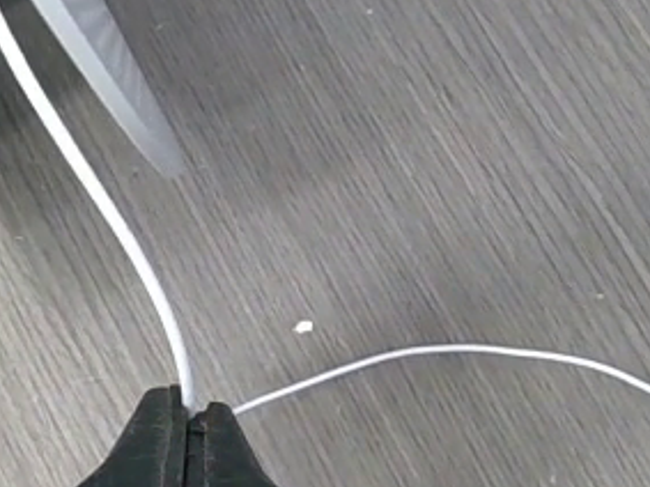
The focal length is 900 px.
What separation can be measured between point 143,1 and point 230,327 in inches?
4.12

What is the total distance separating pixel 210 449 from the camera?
113 mm

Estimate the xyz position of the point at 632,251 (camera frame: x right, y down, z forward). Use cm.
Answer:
(8.6, 0.3, 26.8)

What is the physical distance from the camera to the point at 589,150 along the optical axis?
272 millimetres

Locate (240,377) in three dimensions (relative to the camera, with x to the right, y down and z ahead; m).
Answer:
(-0.025, 0.040, 0.264)

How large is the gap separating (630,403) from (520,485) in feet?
0.126

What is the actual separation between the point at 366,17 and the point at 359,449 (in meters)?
0.128

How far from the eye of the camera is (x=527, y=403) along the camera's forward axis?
0.263 meters

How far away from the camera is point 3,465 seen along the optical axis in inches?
10.29

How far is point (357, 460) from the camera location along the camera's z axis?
26.1cm

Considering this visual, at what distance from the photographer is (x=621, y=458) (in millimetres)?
260

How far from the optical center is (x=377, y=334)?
0.871 feet

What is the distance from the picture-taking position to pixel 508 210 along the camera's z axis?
270 mm

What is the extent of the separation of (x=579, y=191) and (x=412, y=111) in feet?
0.174

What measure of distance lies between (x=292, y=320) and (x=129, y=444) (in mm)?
153

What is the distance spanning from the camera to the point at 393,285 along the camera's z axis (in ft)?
0.877

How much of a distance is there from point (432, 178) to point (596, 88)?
0.053 m

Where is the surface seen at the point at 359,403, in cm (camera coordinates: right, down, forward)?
(1.0, 4.7, 26.3)
